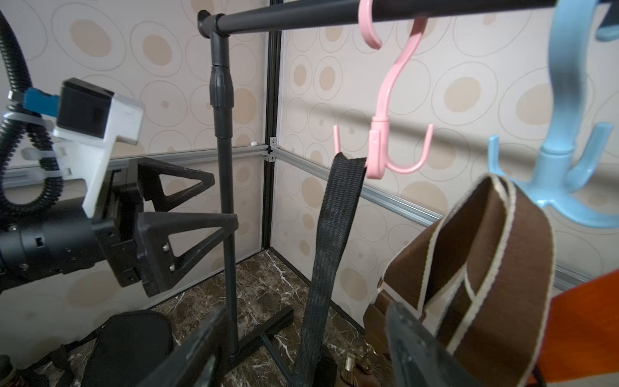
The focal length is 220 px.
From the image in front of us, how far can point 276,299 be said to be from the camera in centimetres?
74.0

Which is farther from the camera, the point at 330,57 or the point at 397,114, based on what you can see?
the point at 330,57

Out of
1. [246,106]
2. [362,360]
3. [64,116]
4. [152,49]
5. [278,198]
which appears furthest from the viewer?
[278,198]

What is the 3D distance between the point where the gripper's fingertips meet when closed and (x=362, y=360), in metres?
0.034

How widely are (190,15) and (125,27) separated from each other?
14.4 cm

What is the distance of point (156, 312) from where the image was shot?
0.630 meters

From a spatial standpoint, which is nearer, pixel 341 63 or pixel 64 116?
pixel 64 116

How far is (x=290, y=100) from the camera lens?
0.721 metres

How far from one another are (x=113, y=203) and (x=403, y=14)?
250mm

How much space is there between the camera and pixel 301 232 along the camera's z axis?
83.3cm

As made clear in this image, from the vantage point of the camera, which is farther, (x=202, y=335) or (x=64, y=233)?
(x=64, y=233)

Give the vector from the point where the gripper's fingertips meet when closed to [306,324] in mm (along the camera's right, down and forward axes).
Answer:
(-3, 67, 111)

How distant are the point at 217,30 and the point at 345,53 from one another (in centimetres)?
38.0

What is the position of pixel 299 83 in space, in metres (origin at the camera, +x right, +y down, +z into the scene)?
(-0.030, -0.319, 0.680)

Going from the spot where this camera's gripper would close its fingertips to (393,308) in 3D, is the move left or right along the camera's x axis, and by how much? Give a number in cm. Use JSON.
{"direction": "right", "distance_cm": 3.2}

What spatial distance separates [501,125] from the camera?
382 millimetres

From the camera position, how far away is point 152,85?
0.517m

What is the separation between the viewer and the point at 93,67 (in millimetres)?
437

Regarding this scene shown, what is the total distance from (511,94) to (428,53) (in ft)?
0.533

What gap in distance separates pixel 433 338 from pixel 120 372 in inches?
28.45

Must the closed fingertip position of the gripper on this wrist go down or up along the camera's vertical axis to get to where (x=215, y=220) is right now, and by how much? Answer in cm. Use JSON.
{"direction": "up", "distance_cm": 2.6}

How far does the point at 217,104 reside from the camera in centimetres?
30.7

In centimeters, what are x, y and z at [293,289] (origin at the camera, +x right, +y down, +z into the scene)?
(-5.6, 33.0, 78.5)

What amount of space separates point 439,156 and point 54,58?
2.521 ft

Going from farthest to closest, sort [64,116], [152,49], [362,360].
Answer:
[152,49], [64,116], [362,360]

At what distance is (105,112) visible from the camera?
0.510 feet

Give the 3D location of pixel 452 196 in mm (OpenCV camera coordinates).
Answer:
(306, 8, 460)
